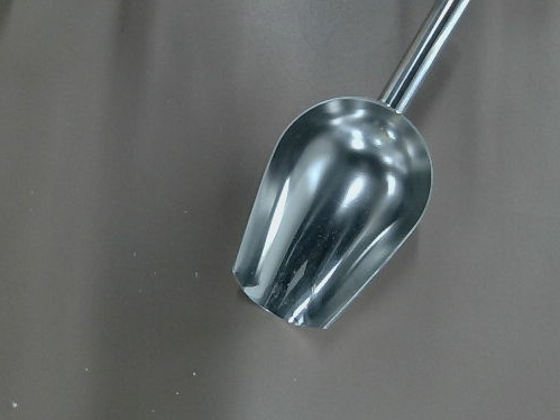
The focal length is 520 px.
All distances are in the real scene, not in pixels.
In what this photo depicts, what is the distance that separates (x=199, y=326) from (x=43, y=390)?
10.8 cm

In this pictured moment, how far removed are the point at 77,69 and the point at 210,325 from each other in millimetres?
198

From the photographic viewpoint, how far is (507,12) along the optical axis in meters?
0.351

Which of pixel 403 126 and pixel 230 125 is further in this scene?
pixel 230 125

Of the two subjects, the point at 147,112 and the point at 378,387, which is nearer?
the point at 378,387

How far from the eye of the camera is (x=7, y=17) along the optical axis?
0.369 m

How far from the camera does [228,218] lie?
1.133 feet

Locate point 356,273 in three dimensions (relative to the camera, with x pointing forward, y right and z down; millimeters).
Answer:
(317, 47, 39)

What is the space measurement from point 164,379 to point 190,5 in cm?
25.3

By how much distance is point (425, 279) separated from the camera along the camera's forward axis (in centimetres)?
33.4

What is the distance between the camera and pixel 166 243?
0.346m

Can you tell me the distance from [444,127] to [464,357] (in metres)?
0.150

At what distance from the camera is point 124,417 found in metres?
0.335

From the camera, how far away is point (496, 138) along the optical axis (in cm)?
34.2

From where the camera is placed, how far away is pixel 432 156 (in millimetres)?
343

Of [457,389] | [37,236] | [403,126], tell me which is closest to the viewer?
[403,126]

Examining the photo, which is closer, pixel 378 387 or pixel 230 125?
pixel 378 387

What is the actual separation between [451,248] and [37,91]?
300 mm

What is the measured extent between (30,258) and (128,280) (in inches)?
2.66

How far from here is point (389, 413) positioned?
0.327 m

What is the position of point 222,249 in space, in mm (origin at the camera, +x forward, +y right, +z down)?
(343, -38, 26)

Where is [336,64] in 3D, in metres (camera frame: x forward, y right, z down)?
(0.353, 0.038, -0.100)

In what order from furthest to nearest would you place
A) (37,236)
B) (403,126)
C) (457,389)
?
1. (37,236)
2. (457,389)
3. (403,126)
